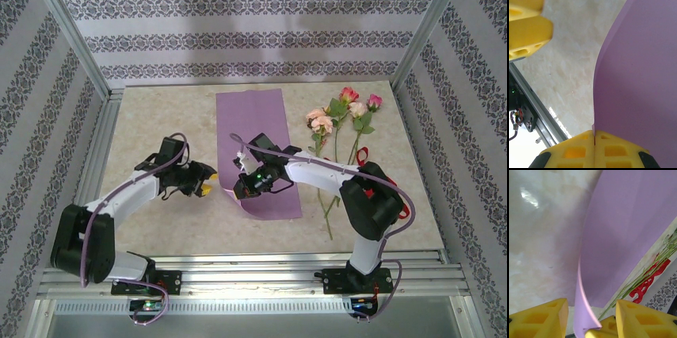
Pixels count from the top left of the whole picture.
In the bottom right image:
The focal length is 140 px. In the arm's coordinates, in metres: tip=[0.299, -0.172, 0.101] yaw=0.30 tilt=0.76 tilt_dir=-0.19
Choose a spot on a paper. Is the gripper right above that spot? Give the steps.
Paper: pixel (586, 317)
Going straight down, the gripper lands at: (538, 241)
Offset right in the picture: about 0.005 m
Offset up in the picture: about -0.061 m
Picture right, in the arm's axes = (cos(yaw), sin(yaw)) = (cos(0.30), sin(0.30)) = (0.955, 0.296)
Picture up, in the arm's axes = (-sin(yaw), cos(yaw)) = (-0.296, 0.955)
Move = offset right * picture right + offset up * picture up = 0.005 * (0.955, 0.296) + (-0.061) * (-0.296, 0.955) = (0.023, -0.057) m
New position = tip + move = (0.299, -0.172) + (0.023, -0.057) = (0.322, -0.229) m
Length of the move = sqrt(0.023^2 + (-0.057)^2) = 0.061 m
Lined up (within 0.02 m)? 0.061 >= 0.02, so no
